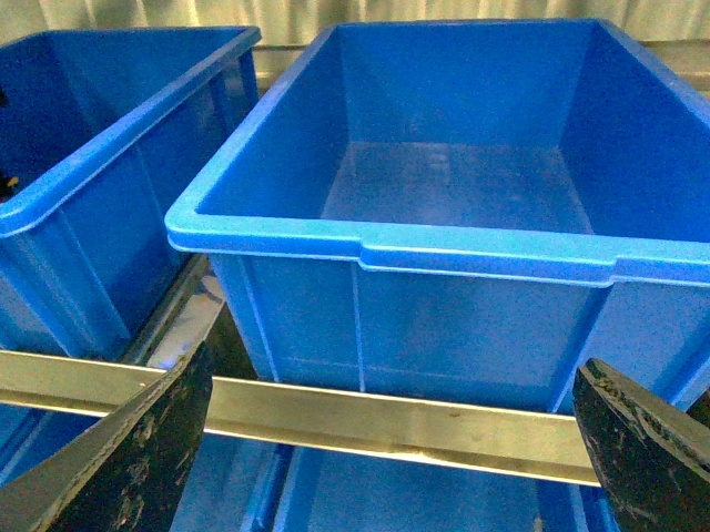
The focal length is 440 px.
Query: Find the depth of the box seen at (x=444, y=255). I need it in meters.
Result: Somewhere near 0.212 metres.
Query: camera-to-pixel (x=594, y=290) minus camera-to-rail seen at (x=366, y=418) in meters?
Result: Looks like -0.101 metres.
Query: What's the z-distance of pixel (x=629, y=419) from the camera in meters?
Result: 0.080 metres or so.
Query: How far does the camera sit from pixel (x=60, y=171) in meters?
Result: 0.308 metres or so.
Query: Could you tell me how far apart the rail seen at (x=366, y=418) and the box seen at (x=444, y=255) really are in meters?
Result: approx 0.166 metres
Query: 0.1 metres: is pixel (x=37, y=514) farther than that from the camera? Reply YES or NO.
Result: NO.
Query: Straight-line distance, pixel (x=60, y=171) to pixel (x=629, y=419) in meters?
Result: The distance is about 0.358 metres.
